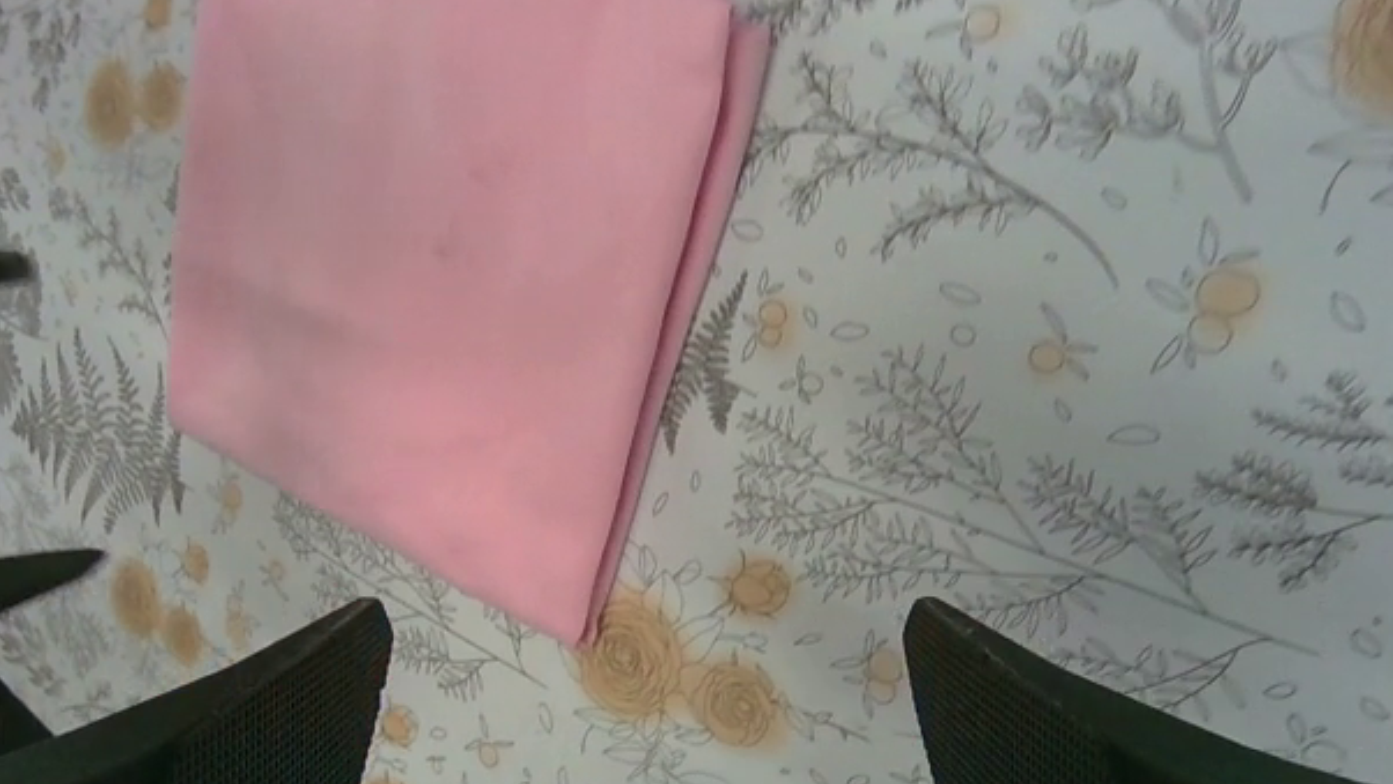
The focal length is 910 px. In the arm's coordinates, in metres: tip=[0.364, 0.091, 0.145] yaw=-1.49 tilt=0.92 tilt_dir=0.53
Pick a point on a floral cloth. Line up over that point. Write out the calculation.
Floral cloth: pixel (1035, 352)
Going straight down, the gripper lands at: (874, 539)
Error right in the image ≈ 0.042 m
Error up in the image ≈ 0.052 m
Image right, in the arm's axes = (cos(yaw), sin(yaw)) = (cos(-1.49), sin(-1.49)) = (0.081, -0.997)
Image up, in the arm's axes = (-sin(yaw), cos(yaw)) = (0.997, 0.081)
Move = error right * image right + error up * image up = 0.042 * (0.081, -0.997) + 0.052 * (0.997, 0.081) = (0.055, -0.038) m
Target = tip + move = (0.364, 0.091) + (0.055, -0.038) = (0.419, 0.053) m
Distance to move = sqrt(0.055^2 + (-0.038)^2) = 0.067 m
Lined up to begin with (within 0.02 m)? 0.067 >= 0.02, so no
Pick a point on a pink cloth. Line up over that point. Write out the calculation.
Pink cloth: pixel (459, 172)
Going straight down, the gripper lands at: (874, 539)
Error right in the image ≈ -0.136 m
Error up in the image ≈ 0.117 m
Image right, in the arm's axes = (cos(yaw), sin(yaw)) = (cos(-1.49), sin(-1.49)) = (0.081, -0.997)
Image up, in the arm's axes = (-sin(yaw), cos(yaw)) = (0.997, 0.081)
Move = error right * image right + error up * image up = -0.136 * (0.081, -0.997) + 0.117 * (0.997, 0.081) = (0.106, 0.145) m
Target = tip + move = (0.364, 0.091) + (0.106, 0.145) = (0.470, 0.236) m
Distance to move = sqrt(0.106^2 + 0.145^2) = 0.180 m
Lined up to begin with (within 0.02 m)? 0.180 >= 0.02, so no
